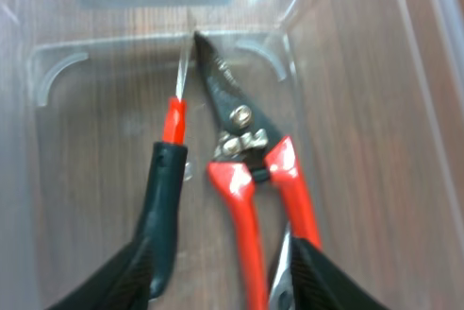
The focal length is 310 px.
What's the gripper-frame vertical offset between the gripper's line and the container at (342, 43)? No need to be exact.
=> Up by 0.04 metres.
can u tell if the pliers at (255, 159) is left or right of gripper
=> Right.
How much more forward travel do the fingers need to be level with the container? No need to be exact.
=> 0.15 metres.
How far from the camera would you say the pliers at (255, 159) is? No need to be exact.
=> 0.17 metres.
